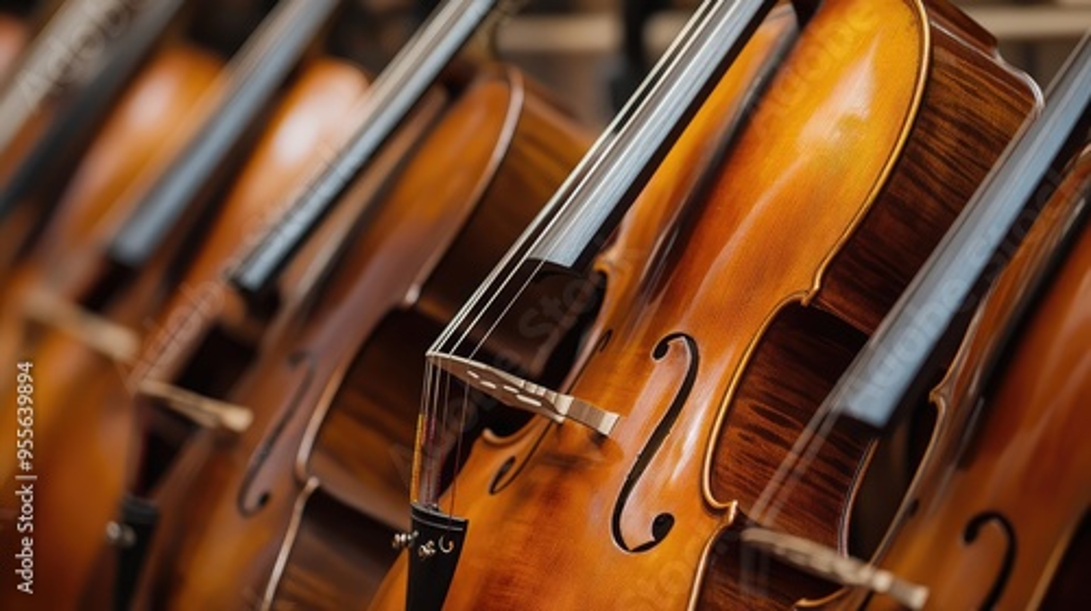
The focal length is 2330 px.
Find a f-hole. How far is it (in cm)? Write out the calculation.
Position in the image: (653, 448)
Opposite edges: (631, 550), (684, 334)
Apparent span = √((684 − 631)² + (550 − 334)²) = 222 px
Physical span ≈ 12.0 cm
Depth = focal length × physical span ÷ apparent span = 2330 × 12.0 ÷ 222 = 125.9 cm
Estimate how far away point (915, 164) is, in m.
1.338
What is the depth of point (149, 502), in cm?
174.4
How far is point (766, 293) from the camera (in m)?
1.334
